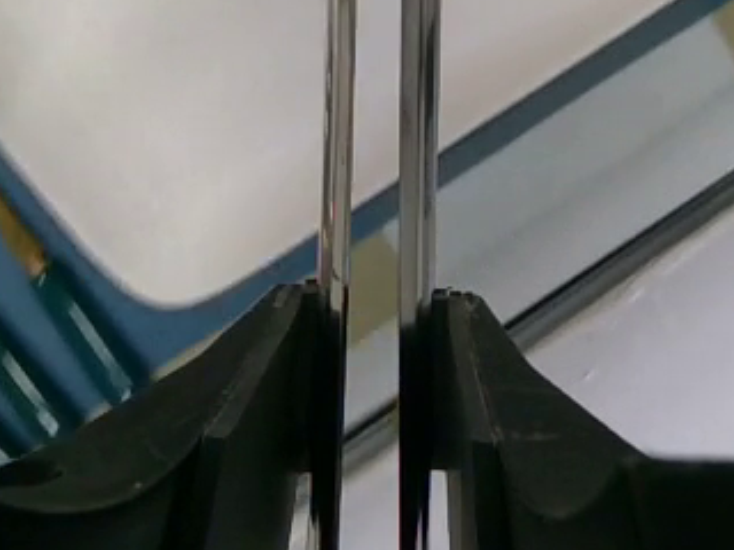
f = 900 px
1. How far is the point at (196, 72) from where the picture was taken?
about 265 mm
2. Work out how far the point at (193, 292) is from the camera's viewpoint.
about 273 mm
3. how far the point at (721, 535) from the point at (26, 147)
about 243 mm
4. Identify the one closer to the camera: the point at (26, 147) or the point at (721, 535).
the point at (721, 535)
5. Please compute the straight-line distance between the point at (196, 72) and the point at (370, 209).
about 74 mm
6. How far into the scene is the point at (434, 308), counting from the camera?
about 137 mm
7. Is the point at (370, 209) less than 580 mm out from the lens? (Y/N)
Y
